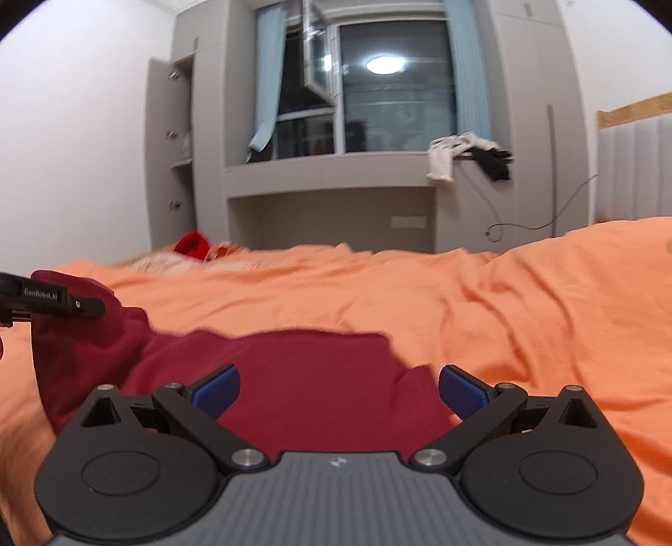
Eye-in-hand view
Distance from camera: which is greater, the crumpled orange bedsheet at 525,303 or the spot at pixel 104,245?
spot at pixel 104,245

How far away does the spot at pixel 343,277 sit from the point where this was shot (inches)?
25.4

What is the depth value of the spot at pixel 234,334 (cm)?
43.0

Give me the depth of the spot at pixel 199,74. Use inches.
68.0

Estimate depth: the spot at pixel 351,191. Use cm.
225.0

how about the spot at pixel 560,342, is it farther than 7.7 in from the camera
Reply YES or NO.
YES

